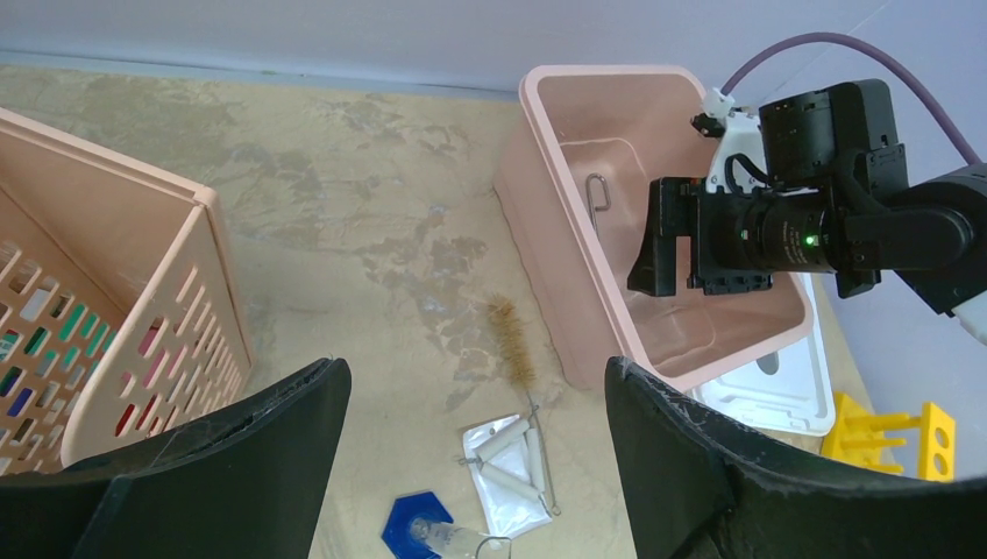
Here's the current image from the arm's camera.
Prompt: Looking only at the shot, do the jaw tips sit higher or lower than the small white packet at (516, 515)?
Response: higher

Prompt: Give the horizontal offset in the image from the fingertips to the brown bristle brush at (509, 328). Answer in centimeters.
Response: right by 1.6

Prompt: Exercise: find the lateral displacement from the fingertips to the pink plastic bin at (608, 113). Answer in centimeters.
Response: right by 12.2

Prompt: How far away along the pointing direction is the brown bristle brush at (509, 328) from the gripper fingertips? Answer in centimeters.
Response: 21.8

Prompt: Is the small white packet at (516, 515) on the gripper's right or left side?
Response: right

